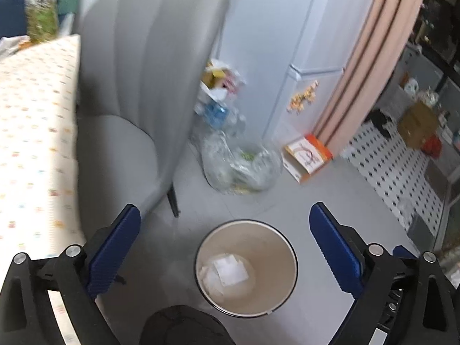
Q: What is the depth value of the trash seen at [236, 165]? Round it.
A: Somewhere near 93 centimetres.
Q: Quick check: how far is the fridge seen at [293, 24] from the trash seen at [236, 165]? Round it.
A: 62 centimetres
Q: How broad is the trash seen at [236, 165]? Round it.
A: My estimate is 35 centimetres.
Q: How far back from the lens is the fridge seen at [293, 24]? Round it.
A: Maybe 70 centimetres.
